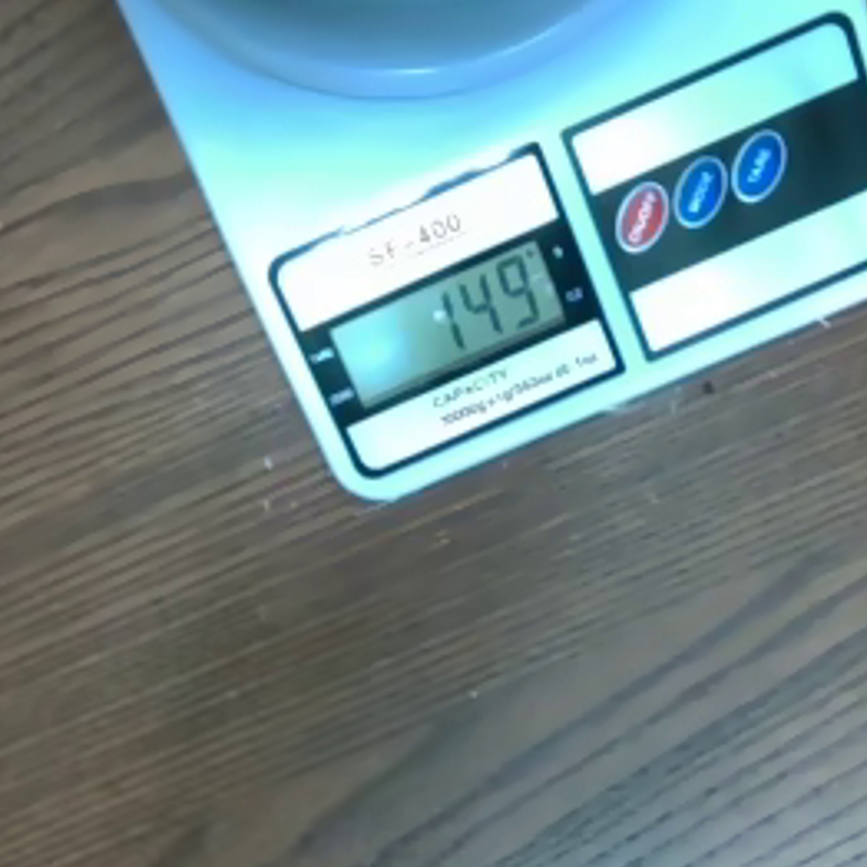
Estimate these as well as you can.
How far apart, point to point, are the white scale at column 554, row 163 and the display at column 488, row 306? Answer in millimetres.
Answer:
35 mm
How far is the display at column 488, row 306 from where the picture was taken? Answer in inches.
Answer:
9.9 in
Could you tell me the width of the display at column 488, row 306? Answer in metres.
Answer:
0.021 m
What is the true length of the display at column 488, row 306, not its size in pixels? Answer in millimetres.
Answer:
52 mm
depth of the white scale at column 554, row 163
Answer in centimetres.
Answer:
24.4 cm
